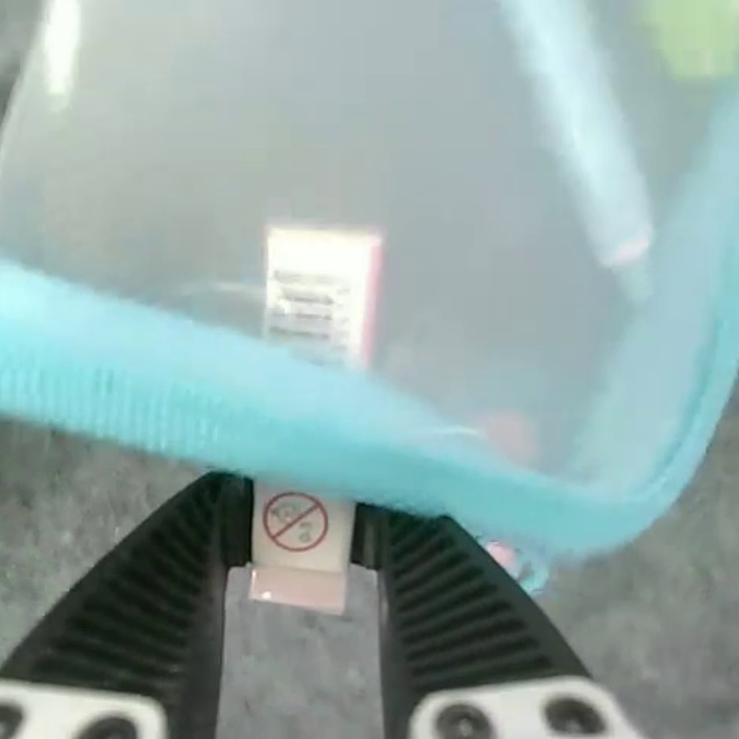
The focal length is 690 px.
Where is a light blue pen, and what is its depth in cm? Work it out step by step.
Position in the image: (553, 30)
Opposite edges: (561, 153), (626, 129)
Apparent span = √((626 - 561)² + (153 - 129)²) = 69 px
Actual span ≈ 1.7 cm
Distance = focal length · actual span / apparent span = 690 · 1.7 / 69 = 17.0 cm
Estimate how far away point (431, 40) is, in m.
0.16
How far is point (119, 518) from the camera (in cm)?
20.1
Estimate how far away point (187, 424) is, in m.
0.11
